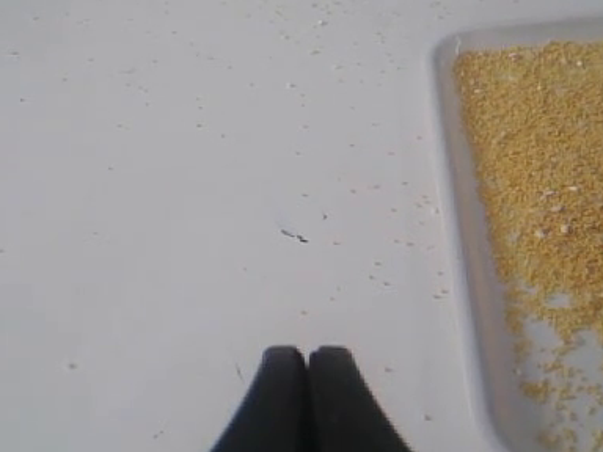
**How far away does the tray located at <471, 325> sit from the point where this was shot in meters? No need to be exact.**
Approximately 0.28 meters.

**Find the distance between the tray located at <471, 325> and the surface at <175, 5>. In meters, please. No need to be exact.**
Approximately 0.31 meters.

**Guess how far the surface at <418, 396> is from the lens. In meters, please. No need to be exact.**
Approximately 0.27 meters.

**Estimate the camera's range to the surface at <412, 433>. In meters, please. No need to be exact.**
Approximately 0.26 meters.

